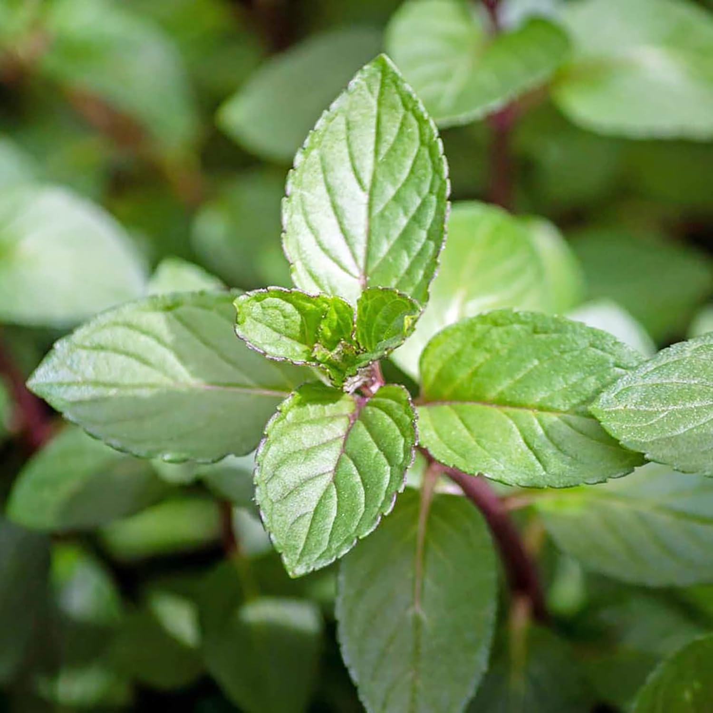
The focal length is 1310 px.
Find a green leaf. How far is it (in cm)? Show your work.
Position in the image: (165, 380)
Opposite edges: (37, 369), (300, 382)
Span in the image = sqrt((300 - 37)**2 + (382 - 369)**2) = 263 px
Real span ~ 3.3 cm
Distance from the camera = focal length * real span / span in the image = 1310 * 3.3 / 263 = 16.4 cm
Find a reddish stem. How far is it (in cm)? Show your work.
Position in the image: (505, 540)
Opposite edges: (455, 468), (546, 620)
Span in the image = sqrt((546 - 455)**2 + (620 - 468)**2) = 177 px
Real span ~ 2.6 cm
Distance from the camera = focal length * real span / span in the image = 1310 * 2.6 / 177 = 19.2 cm
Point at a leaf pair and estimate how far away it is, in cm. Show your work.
Position in the image: (326, 327)
Opposite edges: (237, 326), (411, 330)
Span in the image = sqrt((411 - 237)**2 + (330 - 326)**2) = 174 px
Real span ~ 2.1 cm
Distance from the camera = focal length * real span / span in the image = 1310 * 2.1 / 174 = 15.8 cm
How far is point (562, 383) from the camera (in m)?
0.16
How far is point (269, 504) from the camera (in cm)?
14.9
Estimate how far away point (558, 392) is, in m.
0.15
